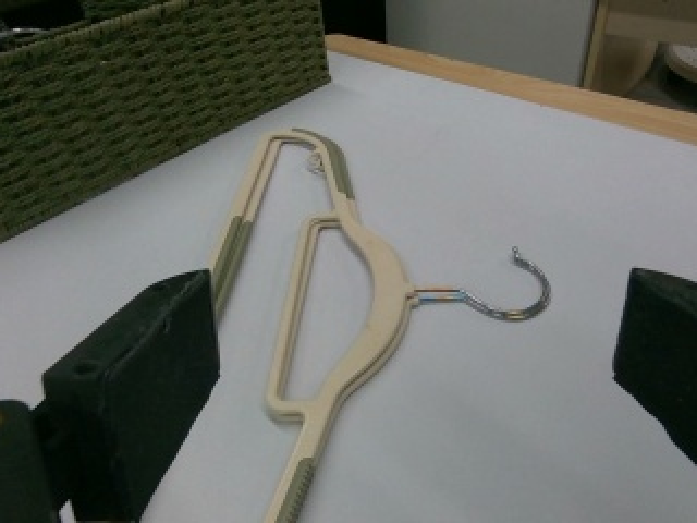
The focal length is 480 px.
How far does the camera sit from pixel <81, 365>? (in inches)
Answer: 2.6 inches.
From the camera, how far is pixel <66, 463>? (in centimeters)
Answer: 6.4 centimeters.
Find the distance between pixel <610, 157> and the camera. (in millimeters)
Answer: 355 millimeters.
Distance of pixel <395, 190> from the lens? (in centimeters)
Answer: 36.1 centimeters.
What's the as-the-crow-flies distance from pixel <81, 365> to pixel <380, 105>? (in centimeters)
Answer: 44.6 centimeters.
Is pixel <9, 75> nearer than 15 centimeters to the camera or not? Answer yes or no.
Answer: No.
